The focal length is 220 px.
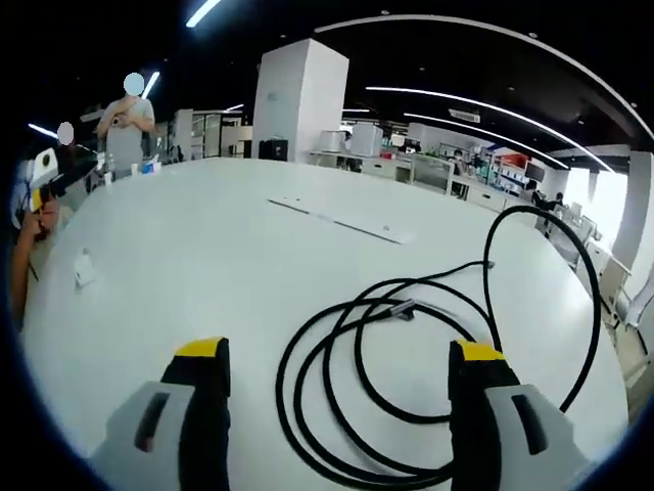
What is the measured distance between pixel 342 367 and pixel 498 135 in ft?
22.125

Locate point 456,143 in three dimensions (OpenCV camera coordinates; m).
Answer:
(3.231, -2.946, 4.805)

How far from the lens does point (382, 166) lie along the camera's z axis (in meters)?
2.181

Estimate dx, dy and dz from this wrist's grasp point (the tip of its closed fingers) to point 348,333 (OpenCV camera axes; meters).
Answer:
(-0.004, 0.008, 0.028)

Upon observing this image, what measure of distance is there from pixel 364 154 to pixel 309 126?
1.083 m

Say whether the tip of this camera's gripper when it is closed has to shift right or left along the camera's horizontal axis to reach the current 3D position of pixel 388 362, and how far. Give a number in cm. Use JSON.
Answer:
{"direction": "right", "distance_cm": 2.3}

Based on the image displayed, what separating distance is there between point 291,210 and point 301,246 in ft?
0.470

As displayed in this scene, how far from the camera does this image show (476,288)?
221mm

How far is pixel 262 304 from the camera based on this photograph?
17.5 centimetres

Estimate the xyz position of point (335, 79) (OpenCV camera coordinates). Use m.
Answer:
(-0.063, -2.743, 2.660)

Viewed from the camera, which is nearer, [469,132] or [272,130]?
[272,130]

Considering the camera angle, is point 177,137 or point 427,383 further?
point 177,137

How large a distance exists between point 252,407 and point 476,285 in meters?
0.262

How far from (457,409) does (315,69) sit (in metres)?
3.472

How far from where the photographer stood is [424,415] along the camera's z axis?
0.313ft

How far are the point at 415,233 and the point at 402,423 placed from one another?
30.3 cm

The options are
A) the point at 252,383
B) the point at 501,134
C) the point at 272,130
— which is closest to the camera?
the point at 252,383

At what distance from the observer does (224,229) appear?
11.67 inches

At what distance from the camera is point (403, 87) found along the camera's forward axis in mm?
3737

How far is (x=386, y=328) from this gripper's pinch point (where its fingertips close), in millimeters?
45

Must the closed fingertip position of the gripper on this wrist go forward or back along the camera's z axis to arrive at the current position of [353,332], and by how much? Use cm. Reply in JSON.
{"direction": "forward", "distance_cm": 2.8}

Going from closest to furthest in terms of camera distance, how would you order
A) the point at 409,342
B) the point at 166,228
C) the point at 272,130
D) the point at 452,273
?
the point at 409,342, the point at 452,273, the point at 166,228, the point at 272,130

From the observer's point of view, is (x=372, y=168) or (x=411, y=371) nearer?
(x=411, y=371)

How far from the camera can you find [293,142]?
2.651 m

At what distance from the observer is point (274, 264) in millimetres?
231

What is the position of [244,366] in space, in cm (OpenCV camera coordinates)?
(-6.3, 7.8, 11.9)

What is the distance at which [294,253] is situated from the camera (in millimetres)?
257
